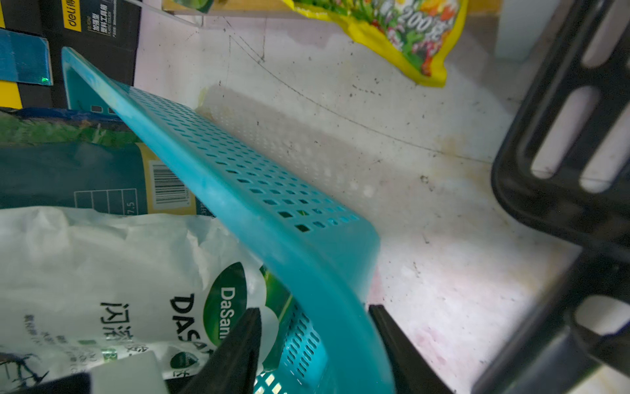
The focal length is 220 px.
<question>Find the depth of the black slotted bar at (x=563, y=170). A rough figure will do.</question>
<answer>About 4 in</answer>
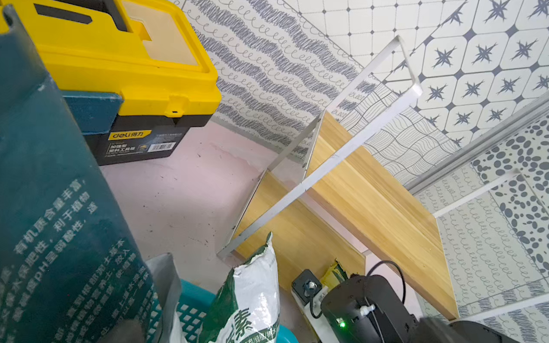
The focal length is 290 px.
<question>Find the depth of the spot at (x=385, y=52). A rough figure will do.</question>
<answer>About 17 in</answer>
